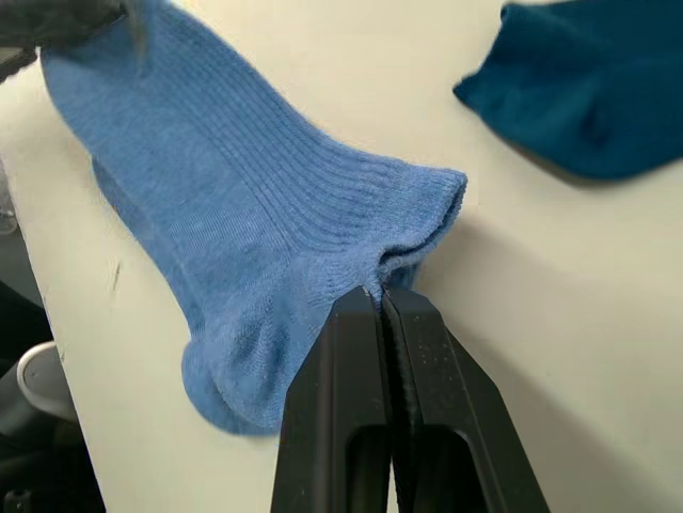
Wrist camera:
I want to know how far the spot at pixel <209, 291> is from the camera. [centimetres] 16.0 centimetres
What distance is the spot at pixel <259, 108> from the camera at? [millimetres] 171 millimetres
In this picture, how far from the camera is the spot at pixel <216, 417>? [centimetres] 14.4 centimetres
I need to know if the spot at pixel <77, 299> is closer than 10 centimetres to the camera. no
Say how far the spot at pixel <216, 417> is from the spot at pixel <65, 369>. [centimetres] 10.3 centimetres
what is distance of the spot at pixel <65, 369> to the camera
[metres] 0.198 metres
